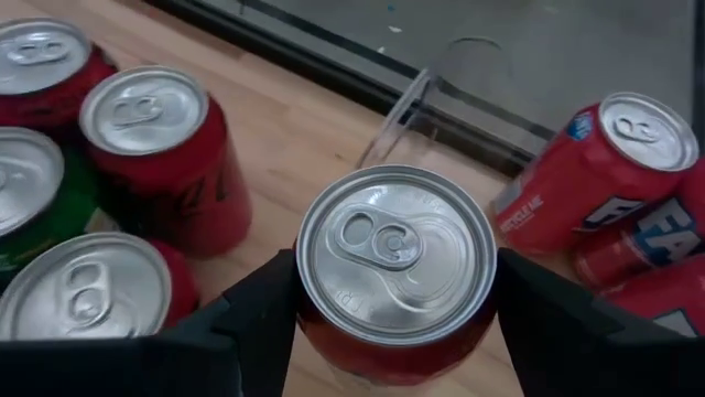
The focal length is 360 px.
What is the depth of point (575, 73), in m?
1.509
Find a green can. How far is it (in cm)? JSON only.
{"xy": [50, 210], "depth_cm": 14.4}
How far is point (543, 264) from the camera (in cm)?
28.8
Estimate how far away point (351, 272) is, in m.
0.095
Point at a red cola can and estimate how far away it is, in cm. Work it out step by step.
Pixel: (398, 253)
Endpoints: (302, 280), (492, 280)
Size in pixels = 492 - 302 = 190 px
Actual size: about 4.9 cm
Distance from the camera = focal length * actual size / size in pixels = 360 * 4.9 / 190 = 9.3 cm
